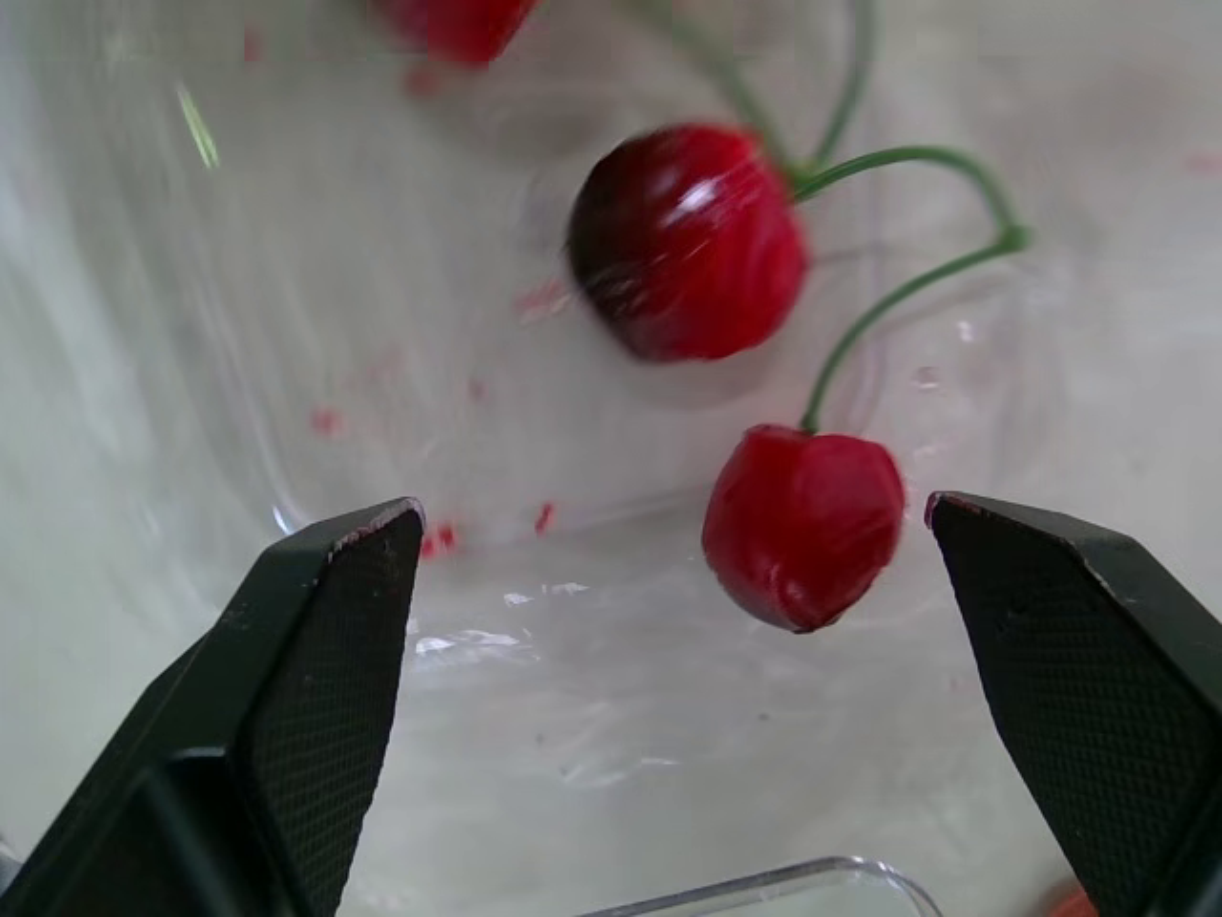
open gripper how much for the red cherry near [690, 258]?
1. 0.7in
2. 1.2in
2
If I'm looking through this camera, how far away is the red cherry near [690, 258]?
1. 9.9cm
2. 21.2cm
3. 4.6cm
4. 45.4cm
1
